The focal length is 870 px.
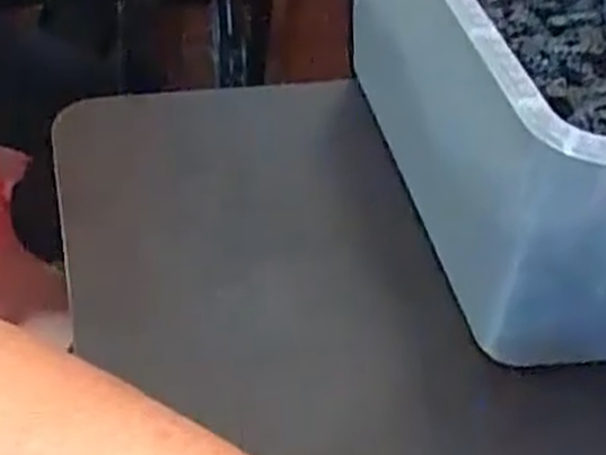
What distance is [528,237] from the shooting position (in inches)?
13.18

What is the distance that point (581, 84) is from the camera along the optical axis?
1.490 ft

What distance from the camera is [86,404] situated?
278mm

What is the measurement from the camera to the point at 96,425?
0.894 ft

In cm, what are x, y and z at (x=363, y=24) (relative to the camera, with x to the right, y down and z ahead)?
(3.7, -12.8, 54.1)

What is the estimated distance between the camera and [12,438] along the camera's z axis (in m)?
0.267

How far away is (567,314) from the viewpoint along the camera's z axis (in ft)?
1.219

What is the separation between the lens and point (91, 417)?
275 mm

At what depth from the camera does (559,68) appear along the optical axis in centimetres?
45.8

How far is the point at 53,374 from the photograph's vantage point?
287 mm
